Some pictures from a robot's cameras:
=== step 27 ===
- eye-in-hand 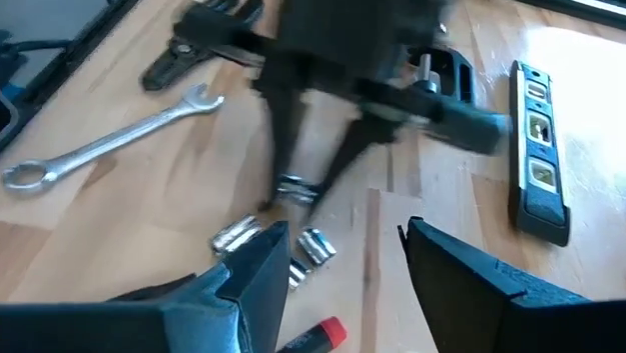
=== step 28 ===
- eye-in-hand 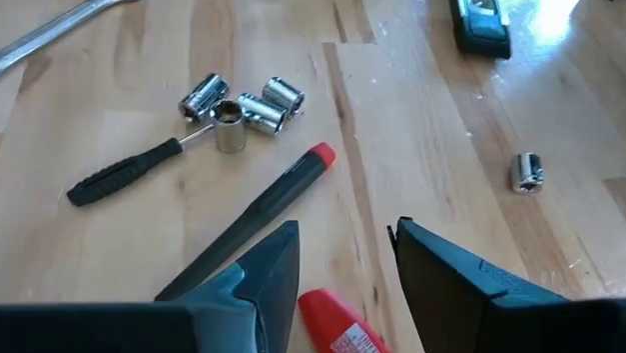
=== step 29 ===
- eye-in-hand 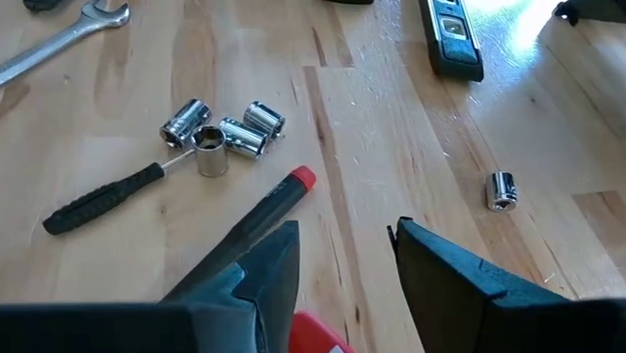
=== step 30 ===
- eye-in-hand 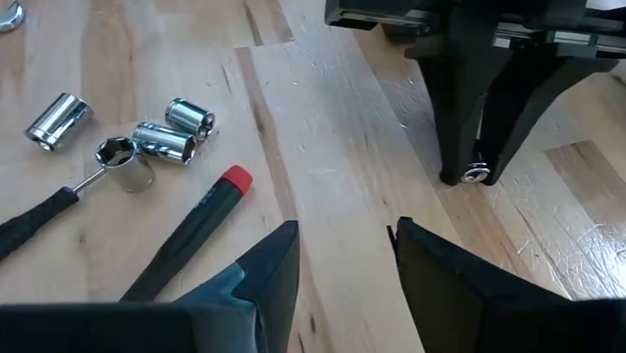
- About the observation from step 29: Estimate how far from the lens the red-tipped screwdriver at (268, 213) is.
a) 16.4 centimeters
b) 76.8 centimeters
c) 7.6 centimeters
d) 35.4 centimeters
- a
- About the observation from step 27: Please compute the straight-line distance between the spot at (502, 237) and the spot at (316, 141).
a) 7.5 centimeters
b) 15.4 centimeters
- b
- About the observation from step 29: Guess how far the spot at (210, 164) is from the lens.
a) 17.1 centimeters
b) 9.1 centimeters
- a
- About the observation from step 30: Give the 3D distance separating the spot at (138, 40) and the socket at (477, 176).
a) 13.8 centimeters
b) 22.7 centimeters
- b
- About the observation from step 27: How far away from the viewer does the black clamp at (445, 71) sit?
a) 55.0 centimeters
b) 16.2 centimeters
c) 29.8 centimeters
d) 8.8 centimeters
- c
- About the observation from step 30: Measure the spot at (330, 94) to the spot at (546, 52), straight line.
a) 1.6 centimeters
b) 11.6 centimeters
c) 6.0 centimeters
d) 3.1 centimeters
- b
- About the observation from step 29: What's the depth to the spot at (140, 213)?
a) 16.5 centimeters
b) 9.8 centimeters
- a
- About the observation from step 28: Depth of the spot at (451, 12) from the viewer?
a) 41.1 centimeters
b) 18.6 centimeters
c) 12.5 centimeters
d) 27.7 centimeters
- d
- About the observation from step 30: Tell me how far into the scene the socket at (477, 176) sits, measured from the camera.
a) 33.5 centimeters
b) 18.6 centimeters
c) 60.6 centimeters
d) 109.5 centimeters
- b
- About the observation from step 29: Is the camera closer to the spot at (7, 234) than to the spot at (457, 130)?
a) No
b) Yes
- b
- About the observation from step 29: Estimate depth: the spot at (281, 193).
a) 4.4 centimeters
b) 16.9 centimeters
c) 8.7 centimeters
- b
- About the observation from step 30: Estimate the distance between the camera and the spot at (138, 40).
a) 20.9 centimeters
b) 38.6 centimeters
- a
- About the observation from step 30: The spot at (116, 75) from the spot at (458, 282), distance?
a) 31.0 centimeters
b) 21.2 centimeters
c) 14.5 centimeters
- b
